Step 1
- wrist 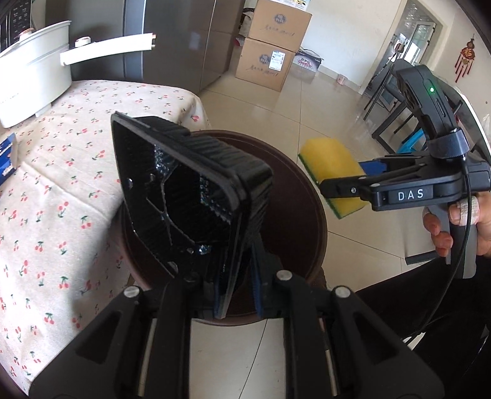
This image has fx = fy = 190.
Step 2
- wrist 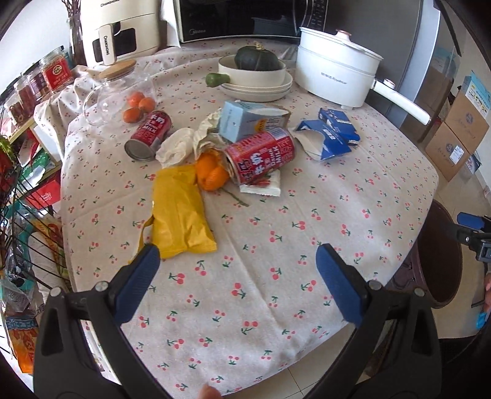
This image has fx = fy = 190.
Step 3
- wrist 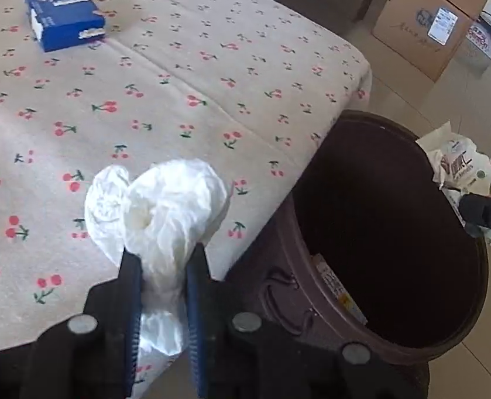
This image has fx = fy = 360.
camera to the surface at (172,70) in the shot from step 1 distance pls Approximately 487 mm.
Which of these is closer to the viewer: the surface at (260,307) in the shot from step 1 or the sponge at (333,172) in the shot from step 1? It's the surface at (260,307) in the shot from step 1.
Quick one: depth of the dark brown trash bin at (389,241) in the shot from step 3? It's roughly 469 mm from the lens.
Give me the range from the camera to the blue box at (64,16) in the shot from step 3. The camera is 245 mm from the blue box at (64,16) in the shot from step 3.
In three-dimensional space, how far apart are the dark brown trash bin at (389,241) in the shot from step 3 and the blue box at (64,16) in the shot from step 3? I'd say 465 mm.
